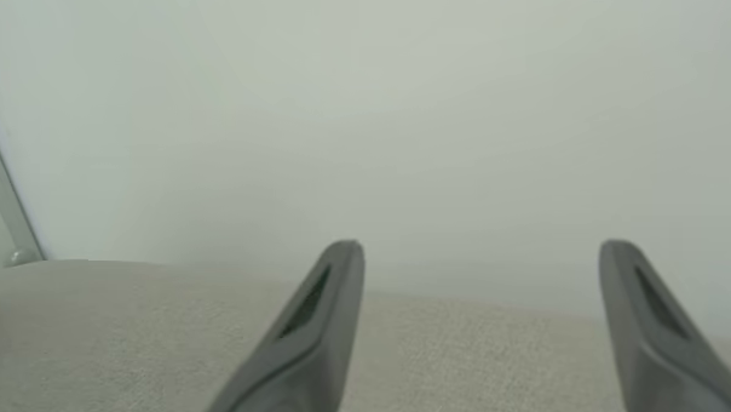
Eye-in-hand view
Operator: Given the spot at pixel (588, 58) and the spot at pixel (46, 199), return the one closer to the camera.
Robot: the spot at pixel (588, 58)
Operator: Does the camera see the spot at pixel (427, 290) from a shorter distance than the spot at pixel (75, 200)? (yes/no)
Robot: yes
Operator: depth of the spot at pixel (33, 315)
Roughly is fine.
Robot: 54 centimeters
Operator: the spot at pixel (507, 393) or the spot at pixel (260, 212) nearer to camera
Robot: the spot at pixel (507, 393)
